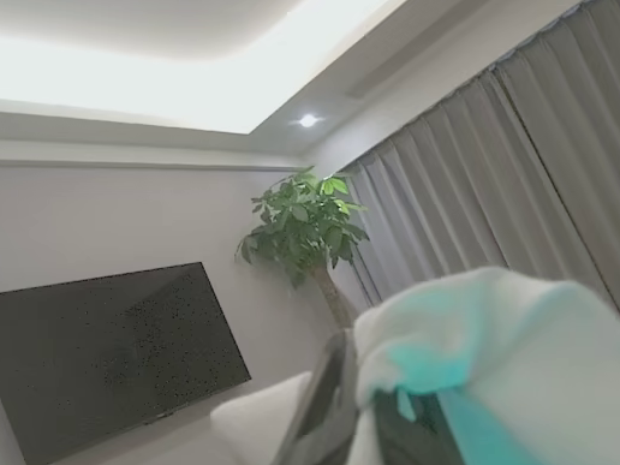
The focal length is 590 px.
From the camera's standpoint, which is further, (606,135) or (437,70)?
(437,70)

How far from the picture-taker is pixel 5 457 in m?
2.208

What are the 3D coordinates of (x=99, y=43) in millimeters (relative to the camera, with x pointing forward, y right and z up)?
(3133, -1028, 919)

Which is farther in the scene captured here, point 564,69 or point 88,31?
point 564,69

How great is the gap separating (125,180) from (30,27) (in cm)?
86.8

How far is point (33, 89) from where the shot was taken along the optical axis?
297.9cm

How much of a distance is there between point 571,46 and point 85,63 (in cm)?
275.9

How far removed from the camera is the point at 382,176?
4.416 meters

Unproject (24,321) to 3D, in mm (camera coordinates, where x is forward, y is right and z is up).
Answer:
(2479, -1151, -366)

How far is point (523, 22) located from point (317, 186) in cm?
164.3

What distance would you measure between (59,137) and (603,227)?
3085 mm

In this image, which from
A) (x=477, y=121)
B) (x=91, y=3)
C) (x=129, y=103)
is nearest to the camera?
(x=91, y=3)

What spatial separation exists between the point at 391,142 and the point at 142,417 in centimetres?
264.4

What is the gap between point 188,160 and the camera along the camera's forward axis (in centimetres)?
380.0

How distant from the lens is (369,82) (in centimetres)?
423.4

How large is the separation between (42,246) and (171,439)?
1054 millimetres

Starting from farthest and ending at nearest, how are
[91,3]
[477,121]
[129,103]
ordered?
[477,121] → [129,103] → [91,3]

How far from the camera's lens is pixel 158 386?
9.013 ft

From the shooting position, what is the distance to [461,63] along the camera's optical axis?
3994mm

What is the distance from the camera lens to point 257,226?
397.4cm

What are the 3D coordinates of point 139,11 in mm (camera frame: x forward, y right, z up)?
(3036, -801, 1045)

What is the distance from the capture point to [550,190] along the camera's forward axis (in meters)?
3.677

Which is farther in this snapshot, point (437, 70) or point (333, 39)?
point (437, 70)
